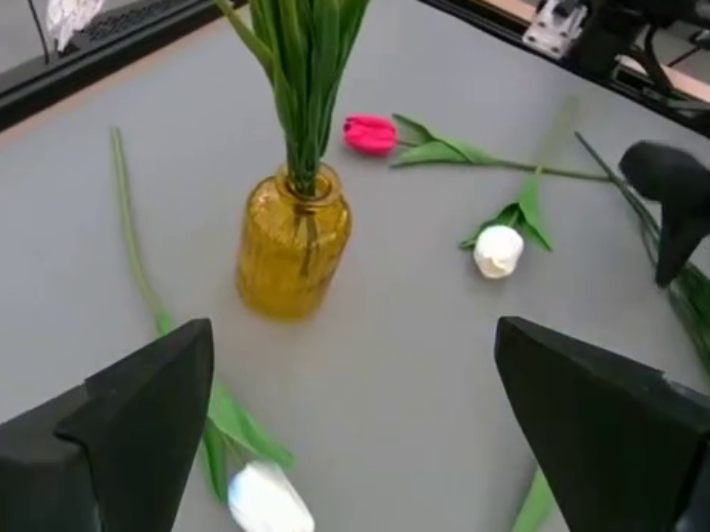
fingertips to the green leaf at x=215, y=460, forward component along the gripper's axis only? In millimeters, please. Answer in JSON.
=> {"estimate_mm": 106}
Ignoring left-right and up-down, how far ahead of the fingers along the approach axis is the white tulip at x=497, y=250? In millimeters, please. Answer in JSON.
=> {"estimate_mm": 238}
In the wrist camera image, what side-to-side and up-down translation aligns the tool tip with the green leaf at x=215, y=460? In millimeters, please. Answer in JSON. Count right and down as positive.
=> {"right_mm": -57, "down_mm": 126}
Along the line the hand is pointing, how far ahead of the fingertips does the amber vase lie? In millimeters, please. Answer in JSON.
=> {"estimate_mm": 153}
is the gripper right of the amber vase
Answer in JSON.
=> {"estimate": true}
If the gripper were to line up with the white tulip at x=497, y=250, would it shift left or right? Answer in JSON.
=> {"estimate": "right"}
